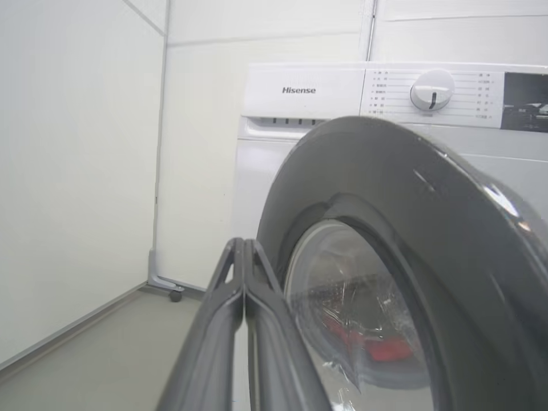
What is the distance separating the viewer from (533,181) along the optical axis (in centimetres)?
36.1

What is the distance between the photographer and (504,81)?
0.360 metres

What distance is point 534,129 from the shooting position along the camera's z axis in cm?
35.7

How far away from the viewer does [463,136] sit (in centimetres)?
37.5

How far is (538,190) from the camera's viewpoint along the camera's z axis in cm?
36.0

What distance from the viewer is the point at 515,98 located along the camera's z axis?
360 millimetres

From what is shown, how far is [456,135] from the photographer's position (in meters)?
0.377

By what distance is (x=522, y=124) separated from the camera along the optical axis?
1.180ft

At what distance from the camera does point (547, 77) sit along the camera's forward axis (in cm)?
34.8
